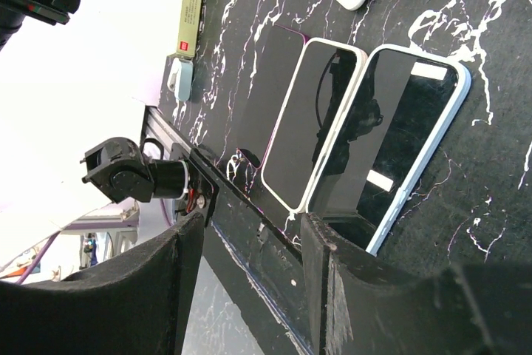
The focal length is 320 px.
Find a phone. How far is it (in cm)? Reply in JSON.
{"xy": [413, 85], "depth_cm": 20.8}
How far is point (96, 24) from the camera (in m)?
0.636
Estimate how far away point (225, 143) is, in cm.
43.8
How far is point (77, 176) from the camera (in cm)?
43.8
